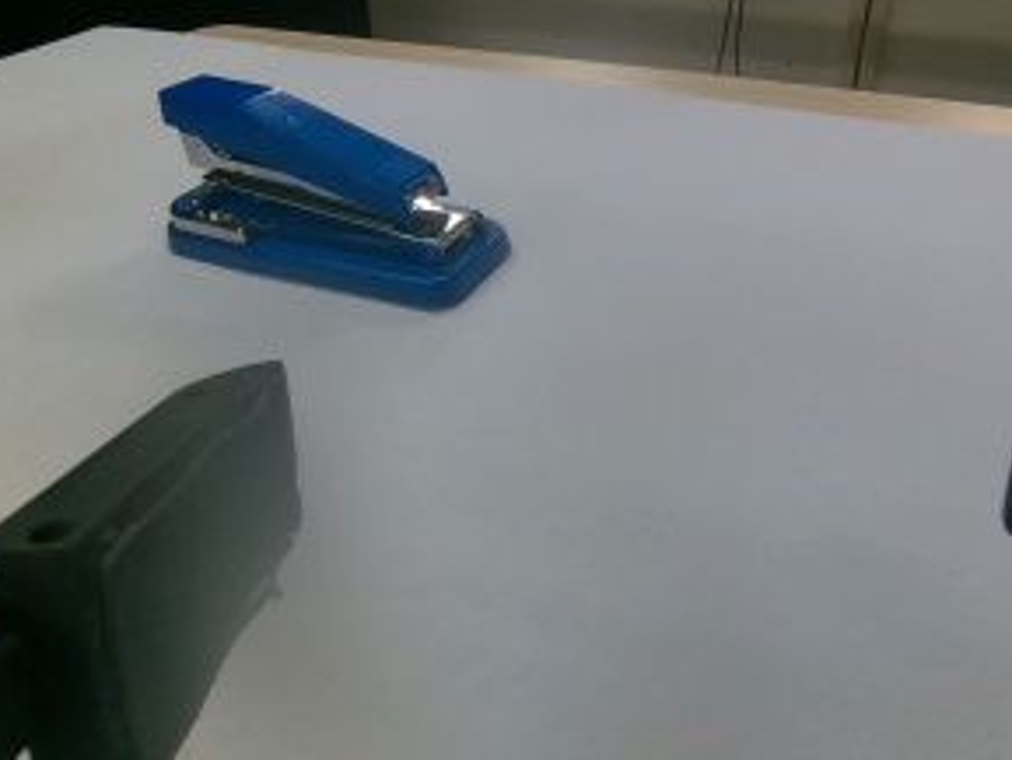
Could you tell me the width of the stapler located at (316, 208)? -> ~5.8 cm.
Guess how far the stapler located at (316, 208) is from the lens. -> ~27.1 cm.
